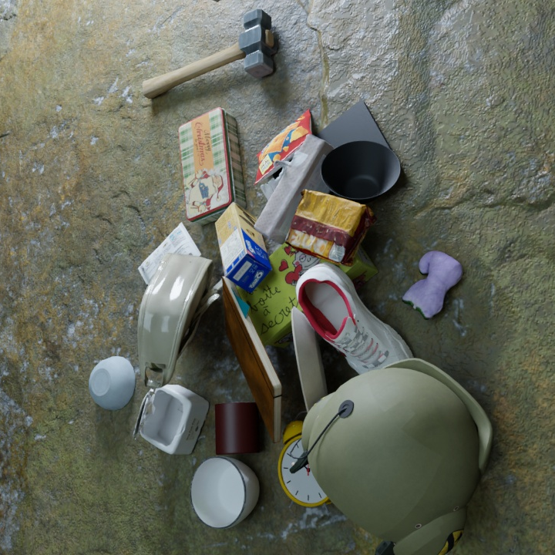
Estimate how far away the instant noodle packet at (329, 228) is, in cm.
108.7
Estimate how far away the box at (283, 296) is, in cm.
116.4
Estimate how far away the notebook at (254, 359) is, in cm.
113.5
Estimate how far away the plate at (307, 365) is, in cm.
105.9
